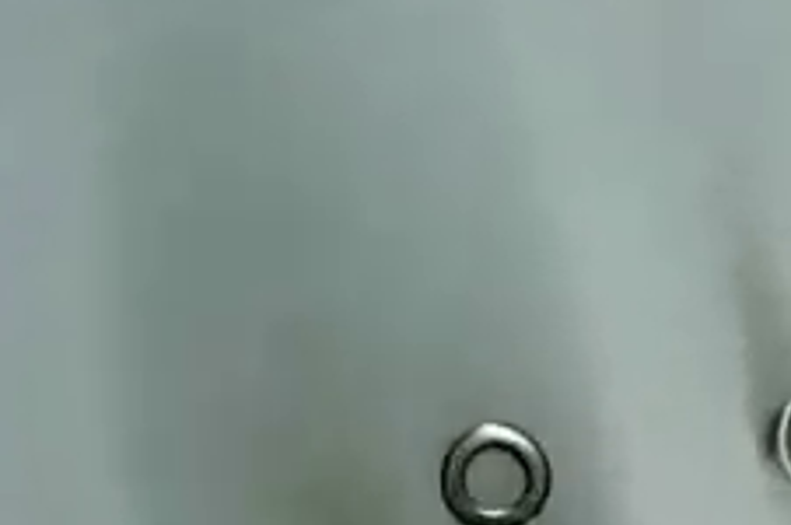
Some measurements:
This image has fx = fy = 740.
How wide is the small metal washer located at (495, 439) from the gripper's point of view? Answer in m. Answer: 0.019 metres
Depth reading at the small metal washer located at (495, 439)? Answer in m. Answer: 0.125 metres
